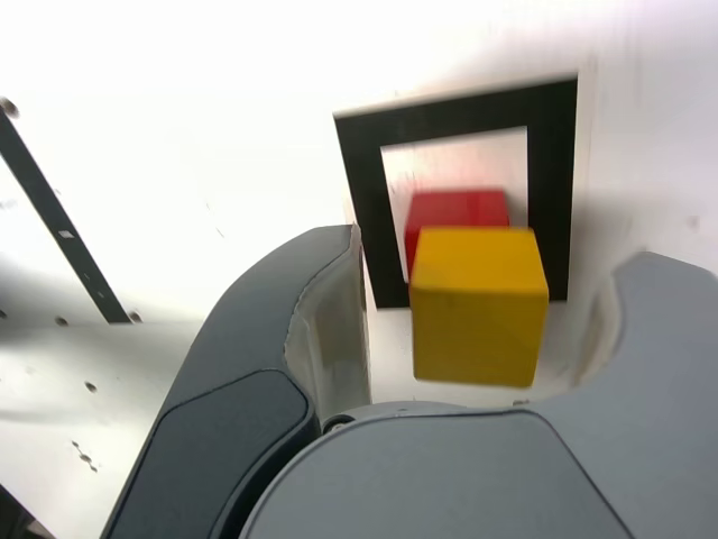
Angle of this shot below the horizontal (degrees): 55
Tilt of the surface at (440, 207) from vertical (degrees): 1
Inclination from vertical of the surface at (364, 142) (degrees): 90
